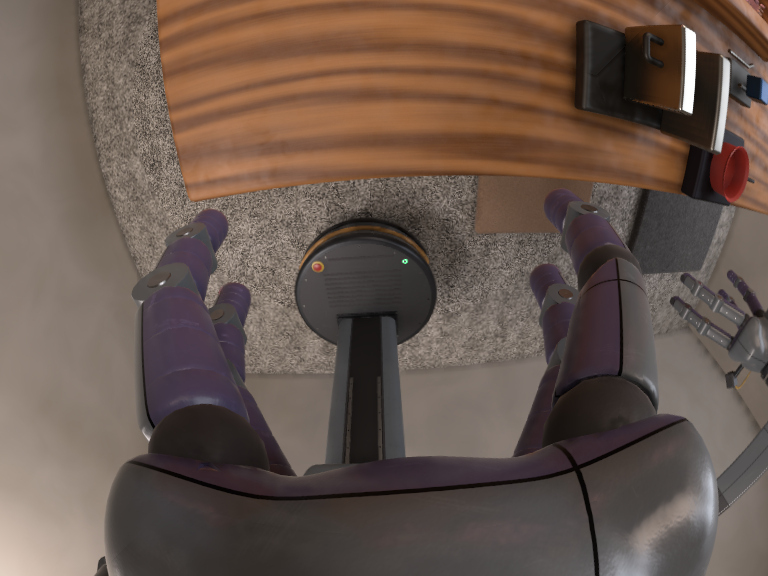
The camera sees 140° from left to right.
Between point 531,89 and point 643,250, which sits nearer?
point 531,89

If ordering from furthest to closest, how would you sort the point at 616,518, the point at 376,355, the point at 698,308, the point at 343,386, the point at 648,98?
1. the point at 698,308
2. the point at 376,355
3. the point at 343,386
4. the point at 648,98
5. the point at 616,518

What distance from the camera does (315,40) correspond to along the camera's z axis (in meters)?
0.336

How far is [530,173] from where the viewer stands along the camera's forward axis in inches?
17.99

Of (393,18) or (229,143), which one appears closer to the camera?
(393,18)

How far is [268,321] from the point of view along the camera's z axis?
1.671 metres

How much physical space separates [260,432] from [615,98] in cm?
59.3

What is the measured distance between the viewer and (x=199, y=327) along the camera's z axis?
0.214 ft

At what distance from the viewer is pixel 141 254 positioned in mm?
1386

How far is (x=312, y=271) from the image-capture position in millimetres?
1187

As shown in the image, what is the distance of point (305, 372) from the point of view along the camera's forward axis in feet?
6.311

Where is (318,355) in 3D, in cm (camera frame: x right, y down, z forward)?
(-39.4, 40.6, 183.1)

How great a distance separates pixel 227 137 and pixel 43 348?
131.7 centimetres

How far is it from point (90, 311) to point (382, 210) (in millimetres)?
1515

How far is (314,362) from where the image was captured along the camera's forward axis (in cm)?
186.8

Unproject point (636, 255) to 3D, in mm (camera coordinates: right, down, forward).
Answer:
(1456, -187, 1397)

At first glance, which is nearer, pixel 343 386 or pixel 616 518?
pixel 616 518

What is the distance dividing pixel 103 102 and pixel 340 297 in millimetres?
1550

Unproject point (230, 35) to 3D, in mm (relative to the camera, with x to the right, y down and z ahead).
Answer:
(-224, -369, 315)

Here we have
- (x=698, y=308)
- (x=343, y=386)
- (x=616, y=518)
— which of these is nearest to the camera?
(x=616, y=518)

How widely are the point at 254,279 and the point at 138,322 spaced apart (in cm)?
156.3

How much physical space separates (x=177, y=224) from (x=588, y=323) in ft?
5.497

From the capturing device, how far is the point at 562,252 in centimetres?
145.6
